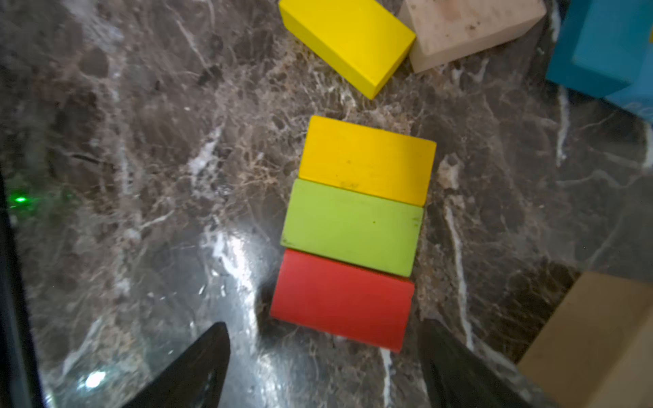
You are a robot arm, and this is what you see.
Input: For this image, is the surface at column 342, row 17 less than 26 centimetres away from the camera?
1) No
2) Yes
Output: 2
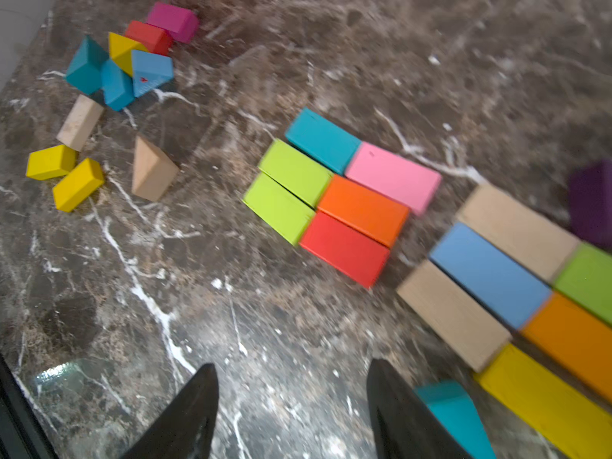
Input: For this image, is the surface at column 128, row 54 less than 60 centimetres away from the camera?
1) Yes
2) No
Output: 1
